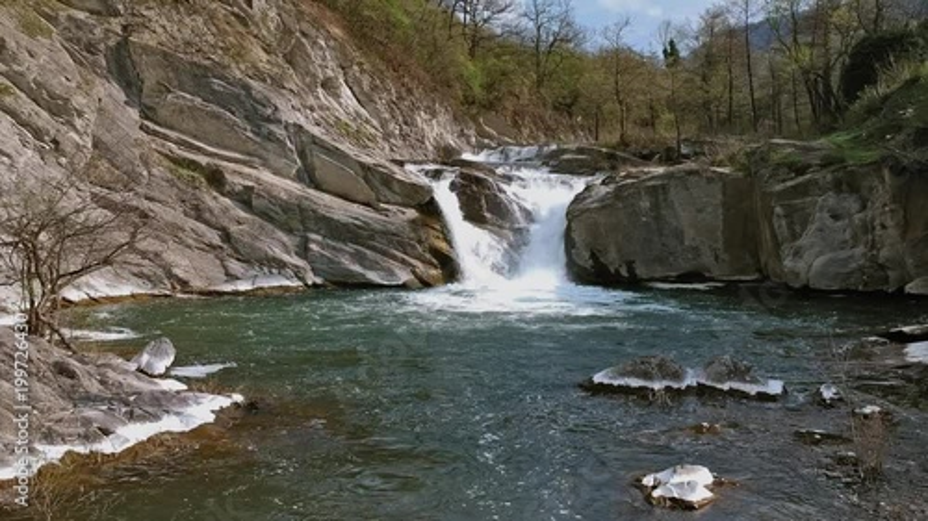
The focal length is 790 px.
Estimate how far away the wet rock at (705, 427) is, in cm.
922.3
